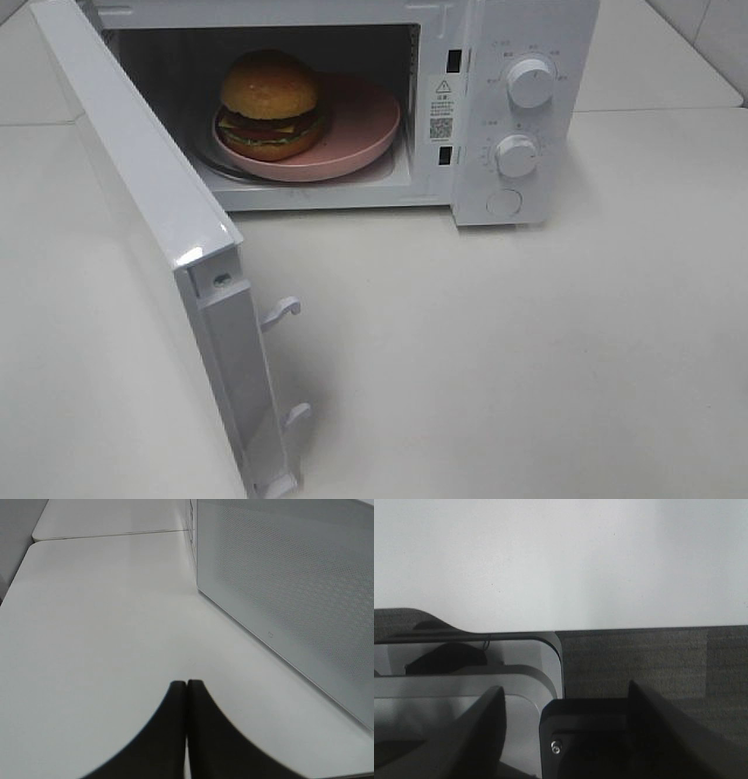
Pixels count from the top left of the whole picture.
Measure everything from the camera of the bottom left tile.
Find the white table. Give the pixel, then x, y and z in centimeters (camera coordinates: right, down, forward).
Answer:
[88,615], at (-12.9, -3.2, 45.1)

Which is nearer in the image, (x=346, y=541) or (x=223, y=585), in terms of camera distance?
(x=346, y=541)

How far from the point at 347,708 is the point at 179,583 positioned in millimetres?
268

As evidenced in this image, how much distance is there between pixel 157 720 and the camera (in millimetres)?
92

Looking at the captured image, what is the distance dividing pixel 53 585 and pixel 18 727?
0.738ft

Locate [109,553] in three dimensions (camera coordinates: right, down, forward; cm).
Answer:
(-12.5, -13.7, 55.0)

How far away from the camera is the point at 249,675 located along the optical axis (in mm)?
380

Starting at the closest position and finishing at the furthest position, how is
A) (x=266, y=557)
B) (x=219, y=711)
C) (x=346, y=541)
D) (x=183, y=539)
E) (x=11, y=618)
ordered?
(x=219, y=711) → (x=346, y=541) → (x=266, y=557) → (x=11, y=618) → (x=183, y=539)

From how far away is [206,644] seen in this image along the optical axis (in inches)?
16.27

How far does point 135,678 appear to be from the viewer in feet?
1.246

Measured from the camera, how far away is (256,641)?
41.6cm

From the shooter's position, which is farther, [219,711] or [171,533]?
[171,533]

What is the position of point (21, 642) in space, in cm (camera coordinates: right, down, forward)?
(-19.7, 0.2, 41.8)

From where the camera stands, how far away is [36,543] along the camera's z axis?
1.876 feet

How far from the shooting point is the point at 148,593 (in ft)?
1.580

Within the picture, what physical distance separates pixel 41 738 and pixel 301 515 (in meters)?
0.295

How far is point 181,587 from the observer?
490 millimetres

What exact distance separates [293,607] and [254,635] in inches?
3.94
